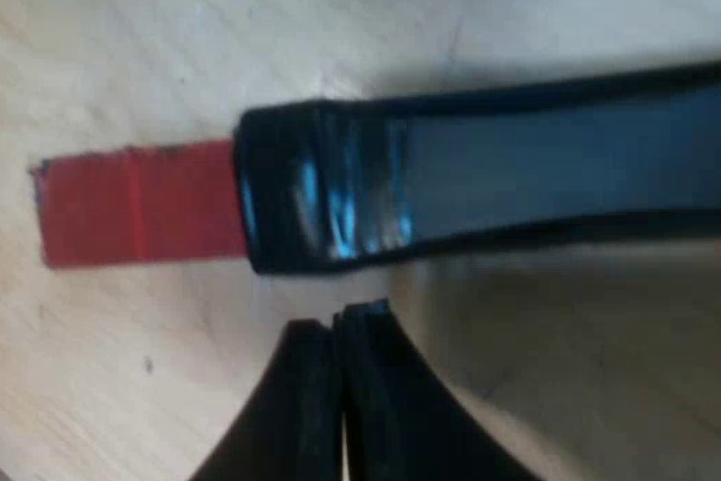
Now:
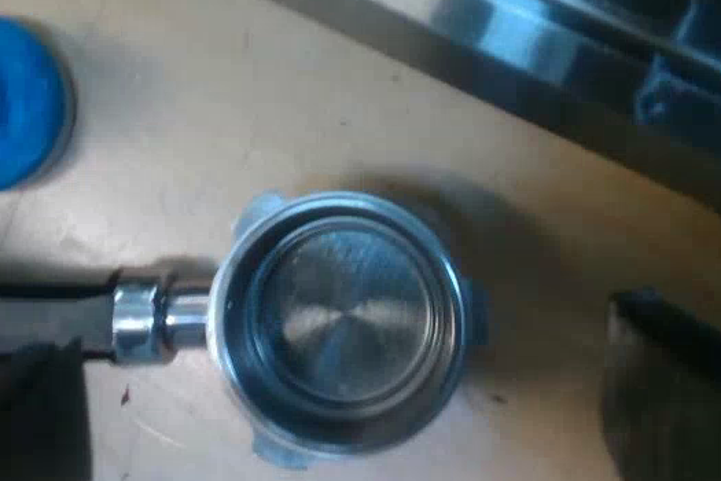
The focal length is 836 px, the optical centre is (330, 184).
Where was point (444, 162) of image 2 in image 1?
out of view
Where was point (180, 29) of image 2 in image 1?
out of view
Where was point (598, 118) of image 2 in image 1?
out of view
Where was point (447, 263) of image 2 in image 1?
out of view
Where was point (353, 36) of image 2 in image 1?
out of view
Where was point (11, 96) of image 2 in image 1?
out of view
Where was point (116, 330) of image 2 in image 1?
out of view
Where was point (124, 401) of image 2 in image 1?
out of view
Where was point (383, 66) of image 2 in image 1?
out of view
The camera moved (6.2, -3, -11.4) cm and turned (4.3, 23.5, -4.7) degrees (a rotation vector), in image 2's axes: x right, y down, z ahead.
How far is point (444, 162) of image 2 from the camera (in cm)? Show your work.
In image 1: out of view, so can't triangulate
Depth by eye ≈ 22.4 cm
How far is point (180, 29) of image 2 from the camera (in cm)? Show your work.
In image 1: out of view, so can't triangulate
Depth by eye ≈ 23.9 cm
